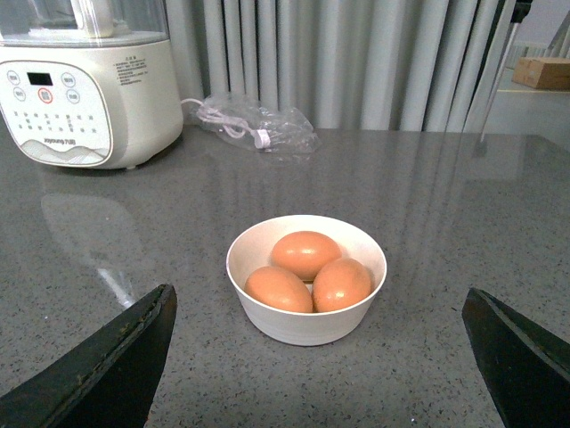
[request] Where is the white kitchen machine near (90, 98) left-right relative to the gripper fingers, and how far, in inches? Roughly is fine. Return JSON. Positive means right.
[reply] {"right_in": -10}
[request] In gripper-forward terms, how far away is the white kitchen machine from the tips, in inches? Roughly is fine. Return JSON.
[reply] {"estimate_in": 14}
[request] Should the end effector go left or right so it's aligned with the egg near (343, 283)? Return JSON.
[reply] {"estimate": "right"}
